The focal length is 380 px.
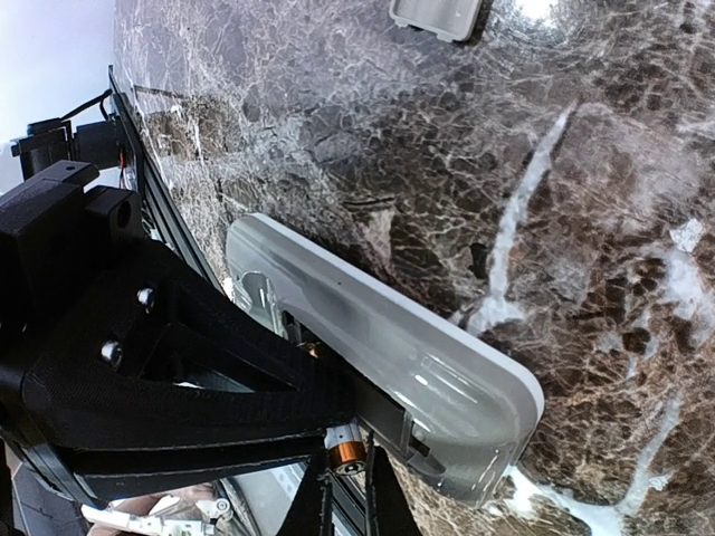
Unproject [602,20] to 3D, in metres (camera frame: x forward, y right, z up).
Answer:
(0.046, 0.045, 0.043)

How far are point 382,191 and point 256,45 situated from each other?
0.087 meters

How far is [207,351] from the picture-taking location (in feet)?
0.362

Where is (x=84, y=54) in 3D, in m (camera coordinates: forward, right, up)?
(0.449, -0.424, 0.346)

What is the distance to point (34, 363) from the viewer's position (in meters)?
0.060

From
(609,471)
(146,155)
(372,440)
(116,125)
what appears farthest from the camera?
(116,125)

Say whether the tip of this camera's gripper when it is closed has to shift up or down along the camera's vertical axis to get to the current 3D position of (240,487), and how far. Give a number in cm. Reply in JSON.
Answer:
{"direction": "down", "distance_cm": 24.6}

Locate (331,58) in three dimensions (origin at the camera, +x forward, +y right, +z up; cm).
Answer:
(10.3, -0.5, 6.3)

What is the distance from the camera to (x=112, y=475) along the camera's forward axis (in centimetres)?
7.7

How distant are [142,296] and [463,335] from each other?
82 millimetres

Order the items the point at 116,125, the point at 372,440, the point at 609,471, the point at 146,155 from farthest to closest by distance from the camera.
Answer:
the point at 116,125
the point at 146,155
the point at 372,440
the point at 609,471

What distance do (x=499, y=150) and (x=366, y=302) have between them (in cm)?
5.0

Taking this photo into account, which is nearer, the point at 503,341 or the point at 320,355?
the point at 503,341

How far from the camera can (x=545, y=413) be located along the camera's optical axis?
7.9cm

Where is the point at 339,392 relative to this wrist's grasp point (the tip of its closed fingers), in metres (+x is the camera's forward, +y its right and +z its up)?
(0.006, -0.003, 0.019)

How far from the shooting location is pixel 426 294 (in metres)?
0.101

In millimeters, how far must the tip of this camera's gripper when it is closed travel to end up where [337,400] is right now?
18

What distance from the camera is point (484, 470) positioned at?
0.078m

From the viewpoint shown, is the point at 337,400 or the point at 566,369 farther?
the point at 337,400

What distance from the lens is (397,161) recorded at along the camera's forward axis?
0.096 meters

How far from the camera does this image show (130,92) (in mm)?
365

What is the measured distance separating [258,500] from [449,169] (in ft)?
1.444

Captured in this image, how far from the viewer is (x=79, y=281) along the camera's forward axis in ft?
0.279

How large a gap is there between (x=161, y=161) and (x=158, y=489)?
279 millimetres

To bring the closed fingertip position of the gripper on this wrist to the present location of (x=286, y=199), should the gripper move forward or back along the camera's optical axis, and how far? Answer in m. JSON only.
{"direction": "forward", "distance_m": 0.050}

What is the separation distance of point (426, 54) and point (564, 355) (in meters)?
0.075
